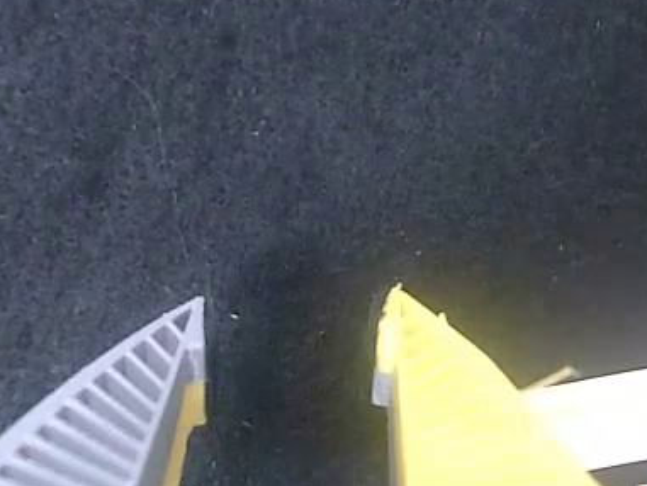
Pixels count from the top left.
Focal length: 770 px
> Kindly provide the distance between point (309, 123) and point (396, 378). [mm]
52 millimeters.
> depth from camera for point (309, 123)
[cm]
14.1 centimeters.
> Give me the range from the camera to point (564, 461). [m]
0.093 meters.
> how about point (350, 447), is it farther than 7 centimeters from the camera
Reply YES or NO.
YES.
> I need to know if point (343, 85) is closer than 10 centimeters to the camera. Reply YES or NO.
NO.
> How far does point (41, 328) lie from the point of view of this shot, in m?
0.139 meters.
